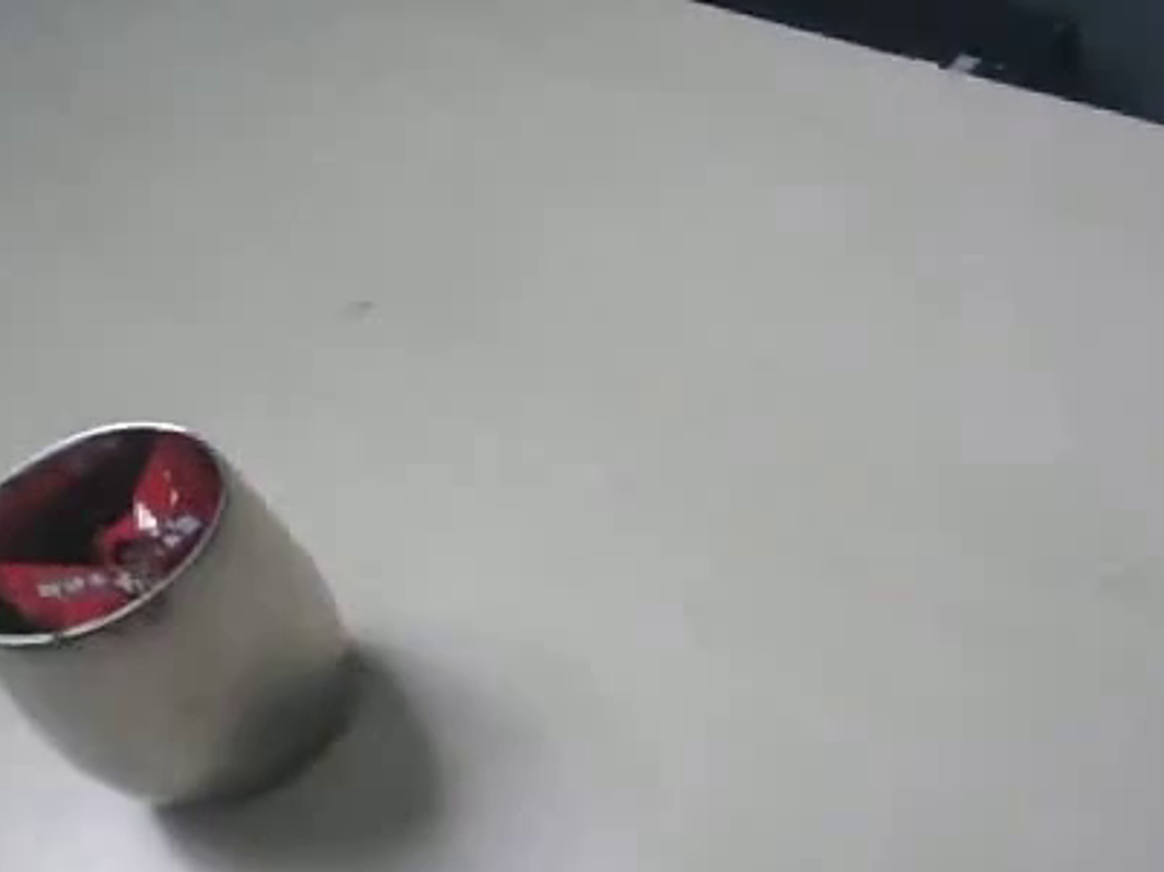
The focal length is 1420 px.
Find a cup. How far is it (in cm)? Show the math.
Location: (128, 586)
Endpoints: (24, 466), (282, 772)
Span in pixels = √((282 − 24)² + (772 − 466)²) = 400 px
Actual span ≈ 9.1 cm
Distance = focal length × actual span ÷ span in pixels = 1420 × 9.1 ÷ 400 = 32.3 cm
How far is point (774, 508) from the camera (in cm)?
38.4
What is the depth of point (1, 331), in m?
0.516
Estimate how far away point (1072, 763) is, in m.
0.316
